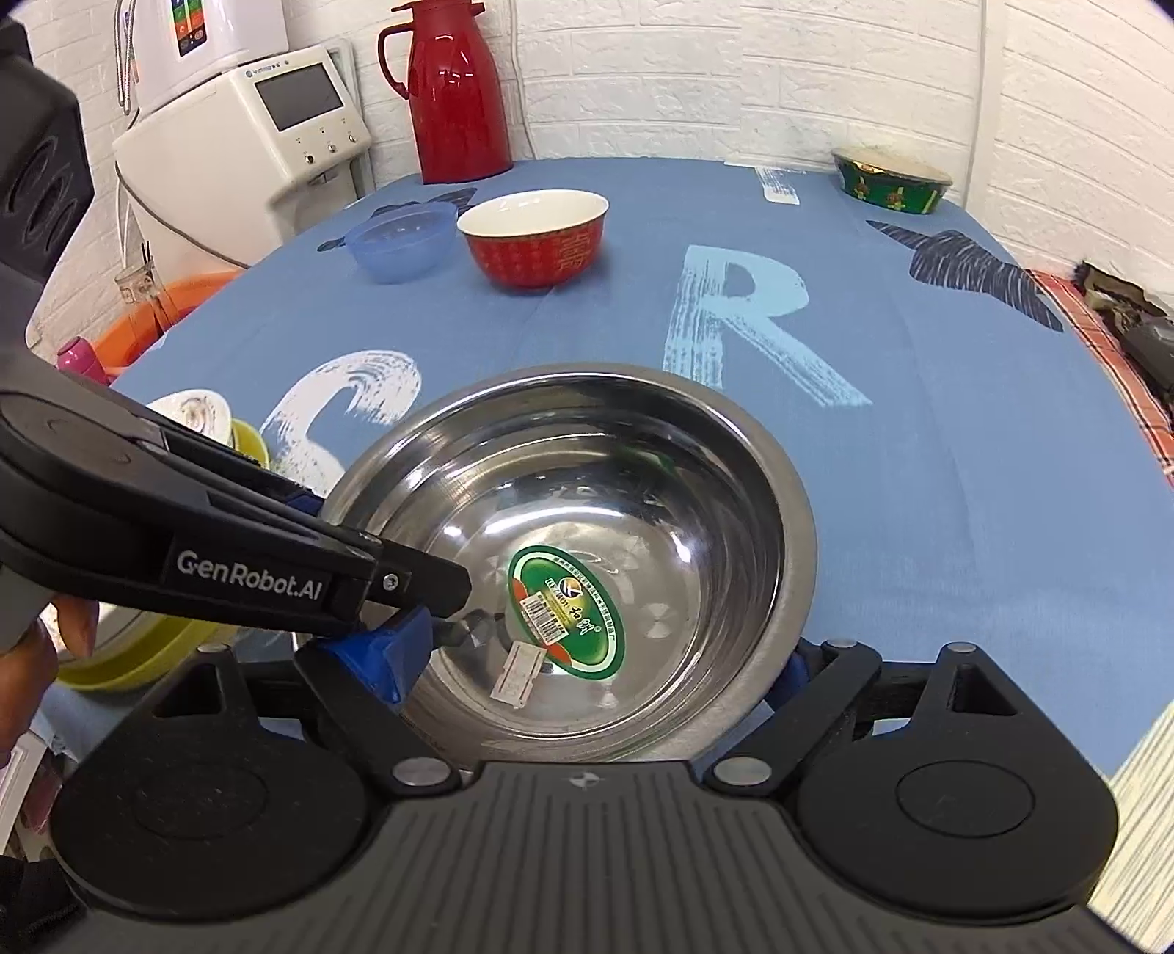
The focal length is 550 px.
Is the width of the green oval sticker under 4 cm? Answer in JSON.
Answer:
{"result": true}
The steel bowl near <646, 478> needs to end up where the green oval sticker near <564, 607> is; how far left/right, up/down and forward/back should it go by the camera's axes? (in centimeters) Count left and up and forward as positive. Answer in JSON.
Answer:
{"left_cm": 2.5, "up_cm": -3.8, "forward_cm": -1.3}
